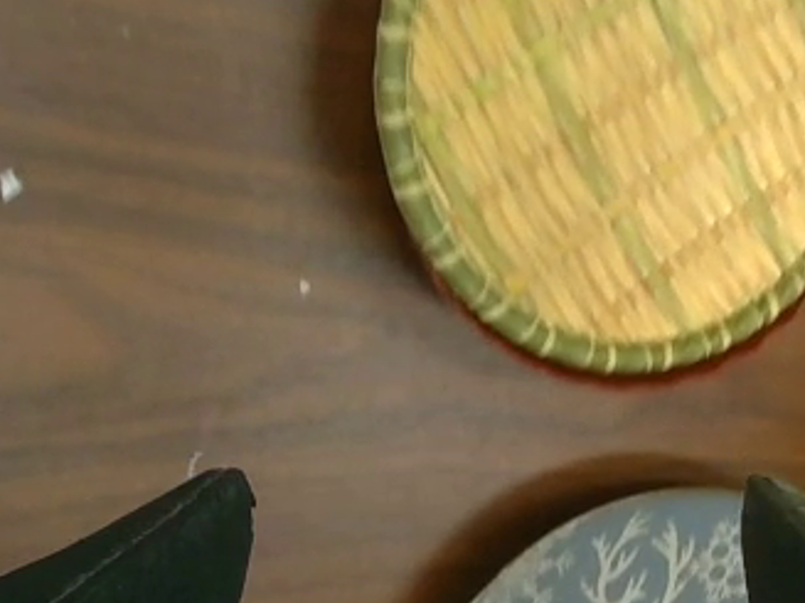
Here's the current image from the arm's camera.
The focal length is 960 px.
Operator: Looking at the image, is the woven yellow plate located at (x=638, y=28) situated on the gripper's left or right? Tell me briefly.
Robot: Right!
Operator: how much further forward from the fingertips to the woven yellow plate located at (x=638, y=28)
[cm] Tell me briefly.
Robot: Approx. 18.7 centimetres.
